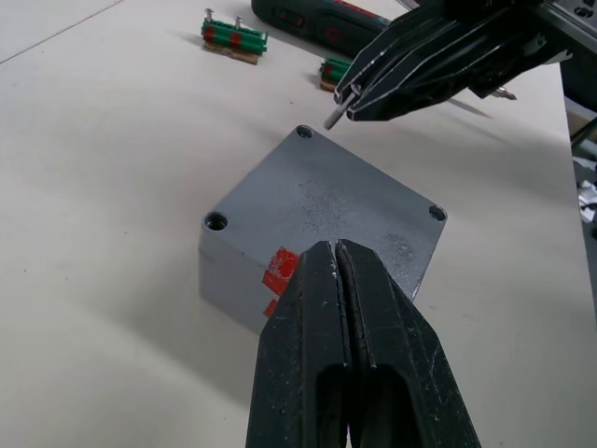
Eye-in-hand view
Query: Find the real distance, not the image one, between the screw at pixel <334, 117> and the spot at pixel <138, 387>.
Result: 137 millimetres
Query: Is it the spot at pixel <101, 97> or the screw at pixel <334, 117> that's closer to the camera?
Result: the screw at pixel <334, 117>
Query: From the viewpoint of this shot, is the spot at pixel <97, 270> under 80 millimetres away? Yes or no?
Result: no
Query: Work out whether the spot at pixel <50, 191> or the spot at pixel <201, 346> is the more distant one.
Result: the spot at pixel <50, 191>
Query: Quick one: depth of the spot at pixel <138, 387>?
Result: 134 millimetres
